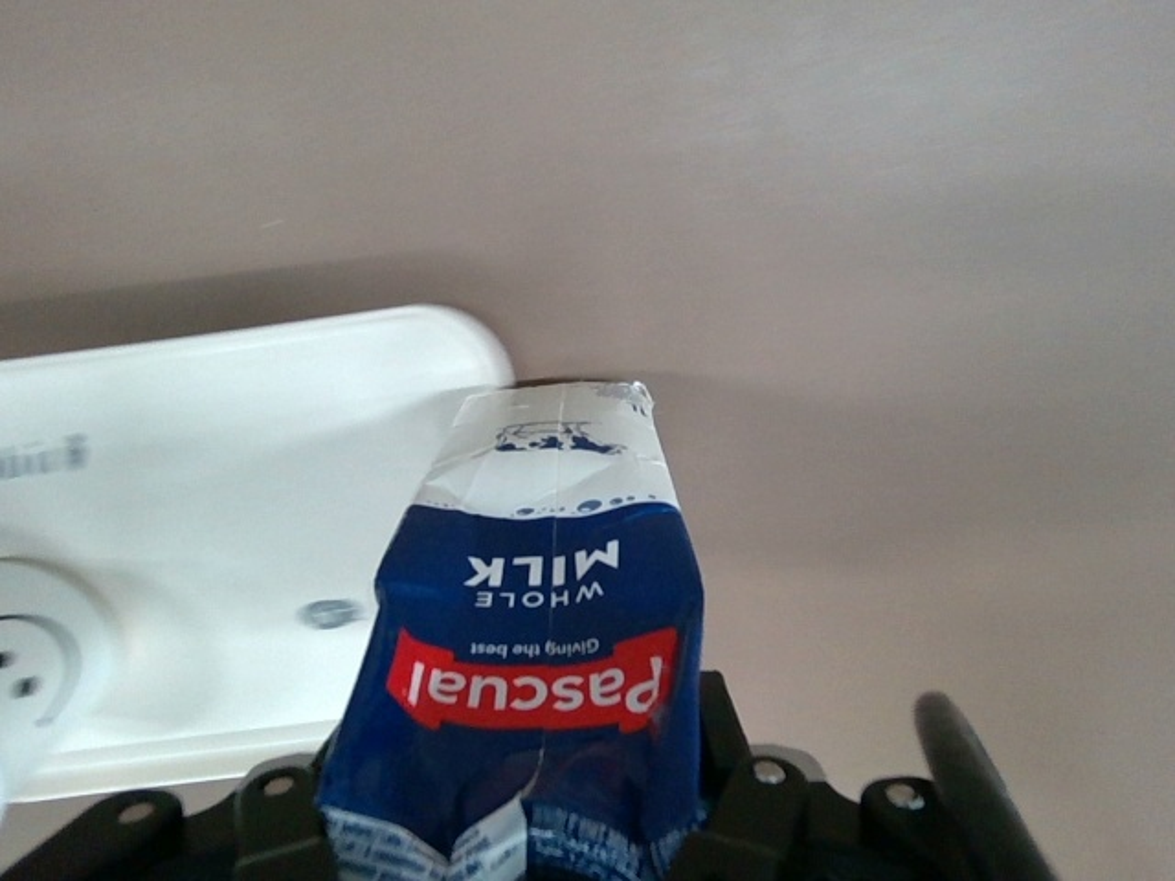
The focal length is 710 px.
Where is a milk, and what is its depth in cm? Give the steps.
Location: (542, 643)
Edges: (371, 631), (702, 631)
Size in the image = 702 − 371 = 331 px
Actual size ≈ 6.2 cm
Depth = focal length × actual size ÷ size in the image = 710 × 6.2 ÷ 331 = 13.3 cm
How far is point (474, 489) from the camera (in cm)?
17.3
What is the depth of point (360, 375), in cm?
29.7
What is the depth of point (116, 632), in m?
0.330
